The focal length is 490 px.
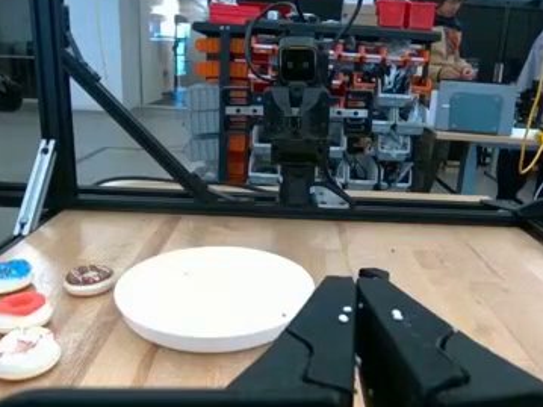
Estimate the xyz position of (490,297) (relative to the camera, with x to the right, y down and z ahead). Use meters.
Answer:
(0.243, 0.104, 0.525)

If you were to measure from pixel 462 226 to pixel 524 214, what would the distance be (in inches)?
4.09

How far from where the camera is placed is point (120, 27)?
488.2cm

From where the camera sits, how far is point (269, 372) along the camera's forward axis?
62 mm

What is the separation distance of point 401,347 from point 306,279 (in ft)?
1.49

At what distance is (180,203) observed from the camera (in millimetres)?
758

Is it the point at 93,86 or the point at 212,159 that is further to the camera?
the point at 212,159

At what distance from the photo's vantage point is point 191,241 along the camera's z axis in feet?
2.15

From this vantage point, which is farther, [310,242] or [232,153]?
[232,153]

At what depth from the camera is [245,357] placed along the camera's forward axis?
41.0 cm

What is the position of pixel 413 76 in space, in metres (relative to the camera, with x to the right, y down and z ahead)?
(0.642, -0.571, 2.163)

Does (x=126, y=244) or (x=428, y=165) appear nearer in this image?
(x=126, y=244)

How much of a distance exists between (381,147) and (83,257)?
1.80 metres

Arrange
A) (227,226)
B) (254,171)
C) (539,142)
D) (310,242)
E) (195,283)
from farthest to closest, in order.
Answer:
(254,171), (539,142), (227,226), (310,242), (195,283)

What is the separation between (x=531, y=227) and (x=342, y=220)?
0.29 meters

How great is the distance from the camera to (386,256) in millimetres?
624

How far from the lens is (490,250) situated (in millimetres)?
657

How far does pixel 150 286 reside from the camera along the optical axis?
50.0 centimetres

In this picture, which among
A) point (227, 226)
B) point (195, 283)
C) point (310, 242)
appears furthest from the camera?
point (227, 226)

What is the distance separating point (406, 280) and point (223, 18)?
2.22 m

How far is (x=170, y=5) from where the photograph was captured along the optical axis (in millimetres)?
4857

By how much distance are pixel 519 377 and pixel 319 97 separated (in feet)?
1.76

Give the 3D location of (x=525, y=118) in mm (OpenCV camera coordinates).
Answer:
(1183, -394, 2195)
